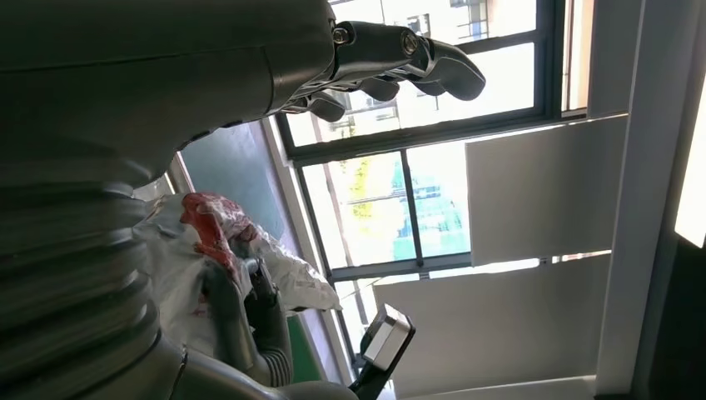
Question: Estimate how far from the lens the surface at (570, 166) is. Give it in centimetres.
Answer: 243.5 centimetres

